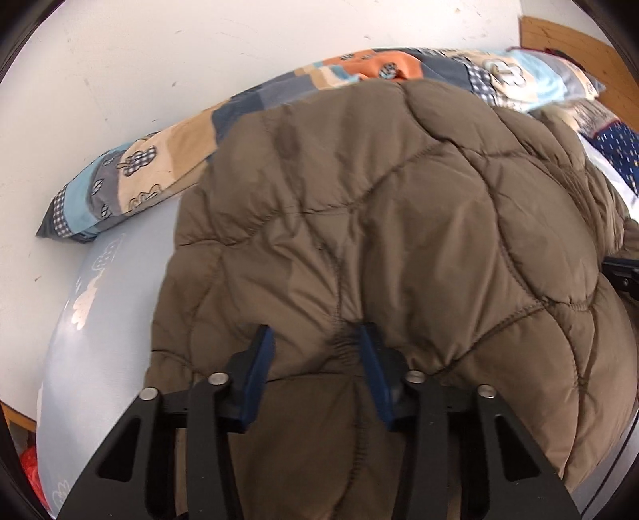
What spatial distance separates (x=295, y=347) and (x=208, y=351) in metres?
0.060

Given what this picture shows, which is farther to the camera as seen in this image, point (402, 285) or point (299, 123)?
point (299, 123)

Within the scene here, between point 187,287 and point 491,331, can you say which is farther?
point 187,287

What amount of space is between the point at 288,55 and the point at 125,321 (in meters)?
0.901

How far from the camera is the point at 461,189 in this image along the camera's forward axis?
0.105 metres

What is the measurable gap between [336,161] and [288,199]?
0.035 m

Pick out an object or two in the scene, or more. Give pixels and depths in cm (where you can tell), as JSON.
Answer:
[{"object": "white wall", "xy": [160, 60]}, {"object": "puffy olive-brown quilted jacket", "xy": [399, 200], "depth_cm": 11.6}, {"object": "wooden headboard", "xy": [559, 40]}]

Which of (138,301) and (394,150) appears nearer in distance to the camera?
(394,150)

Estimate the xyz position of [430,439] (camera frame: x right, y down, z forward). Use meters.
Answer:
(0.028, 0.043, 0.045)

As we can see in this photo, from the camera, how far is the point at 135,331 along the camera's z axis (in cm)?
26.9

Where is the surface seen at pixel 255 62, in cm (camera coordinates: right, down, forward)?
(-20.9, -71.1, 61.6)

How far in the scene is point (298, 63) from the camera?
0.643 m

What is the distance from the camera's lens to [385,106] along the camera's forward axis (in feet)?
0.408

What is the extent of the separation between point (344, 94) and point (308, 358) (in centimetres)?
16.7

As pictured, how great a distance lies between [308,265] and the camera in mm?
129

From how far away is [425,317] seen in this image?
10.1cm

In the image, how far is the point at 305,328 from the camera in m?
0.121

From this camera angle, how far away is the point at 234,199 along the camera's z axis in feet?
0.471
